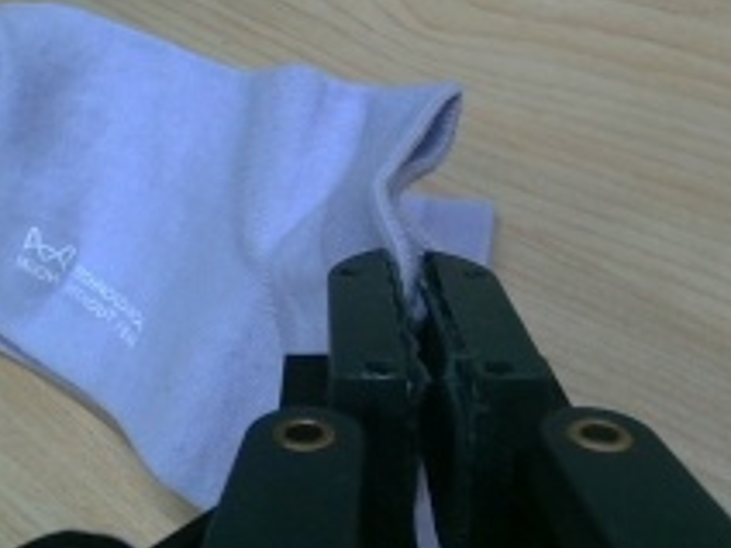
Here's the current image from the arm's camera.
Find out if the sock at pixel <129, 249> is farther than 70 mm from the camera
Reply YES or NO.

YES

Calculate the distance from the sock at pixel <129, 249> to the surface at <301, 1>. [millimeters] Roughly is fine.

120 mm

Estimate depth: the surface at <194, 108>. [millimeters] Roughly is fine.

156 mm

Work out how far the surface at <149, 63> is from the surface at <574, 311>. [millimeters] Roughly is fine.

111 mm

